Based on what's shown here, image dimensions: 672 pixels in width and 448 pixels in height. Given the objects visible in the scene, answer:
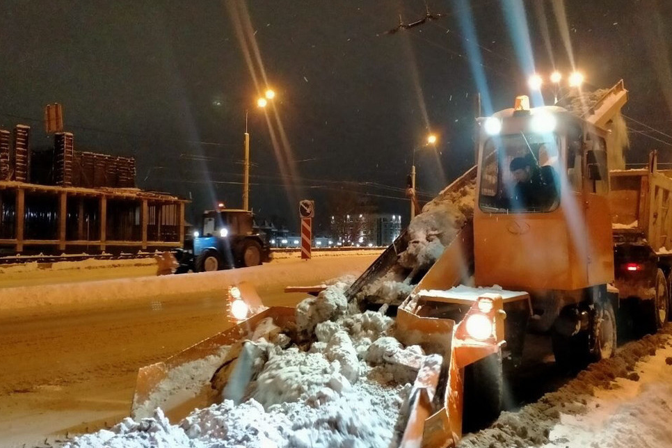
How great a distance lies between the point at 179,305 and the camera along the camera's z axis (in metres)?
13.3

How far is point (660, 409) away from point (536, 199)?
2.38 metres

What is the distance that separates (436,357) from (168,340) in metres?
5.90

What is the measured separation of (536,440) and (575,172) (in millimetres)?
3067

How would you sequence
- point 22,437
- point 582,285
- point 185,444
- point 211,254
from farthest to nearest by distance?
point 211,254
point 582,285
point 22,437
point 185,444

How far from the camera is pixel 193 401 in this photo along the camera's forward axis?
17.5 ft

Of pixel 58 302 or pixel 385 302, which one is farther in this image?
pixel 58 302

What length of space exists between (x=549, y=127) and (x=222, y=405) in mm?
4357

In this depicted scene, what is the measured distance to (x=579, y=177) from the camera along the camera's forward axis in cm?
635

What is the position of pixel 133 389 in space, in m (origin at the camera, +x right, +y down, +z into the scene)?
(-2.35, 1.92, 6.85)

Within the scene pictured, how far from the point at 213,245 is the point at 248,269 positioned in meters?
2.34

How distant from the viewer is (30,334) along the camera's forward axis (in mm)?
9927

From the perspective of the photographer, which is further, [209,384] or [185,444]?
[209,384]

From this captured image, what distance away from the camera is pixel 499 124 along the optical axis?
650cm

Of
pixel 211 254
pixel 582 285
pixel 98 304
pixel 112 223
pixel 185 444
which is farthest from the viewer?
pixel 112 223

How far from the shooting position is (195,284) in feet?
52.5

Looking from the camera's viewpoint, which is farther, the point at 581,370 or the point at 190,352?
the point at 581,370

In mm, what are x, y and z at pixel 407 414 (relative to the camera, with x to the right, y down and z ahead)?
(520, 1393, 4246)

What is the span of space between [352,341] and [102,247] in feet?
83.4

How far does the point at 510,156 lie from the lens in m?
6.52

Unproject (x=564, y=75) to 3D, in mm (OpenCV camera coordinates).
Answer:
(5153, -3343, 13278)

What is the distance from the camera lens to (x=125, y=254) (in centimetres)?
2566

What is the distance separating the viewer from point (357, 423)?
3980 mm
